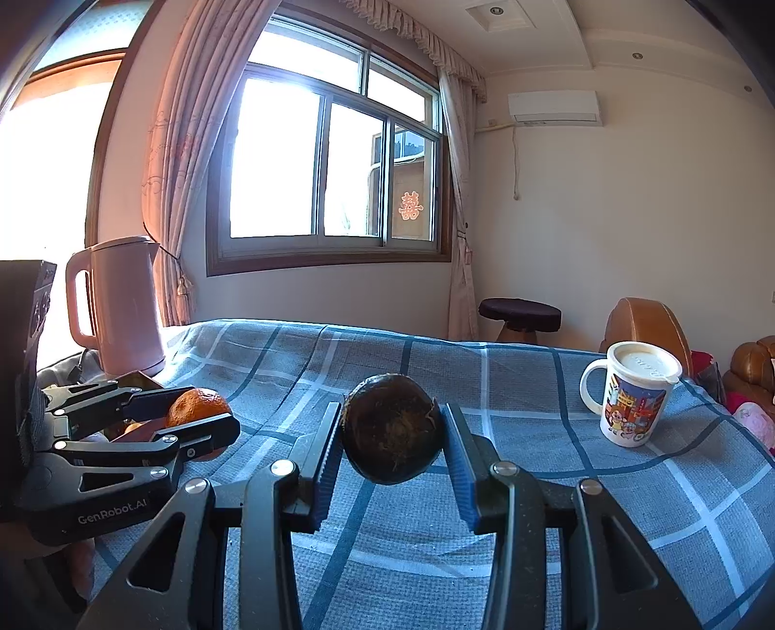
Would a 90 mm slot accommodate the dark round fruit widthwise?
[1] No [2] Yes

[2]

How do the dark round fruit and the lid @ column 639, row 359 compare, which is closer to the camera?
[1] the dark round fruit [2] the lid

[1]

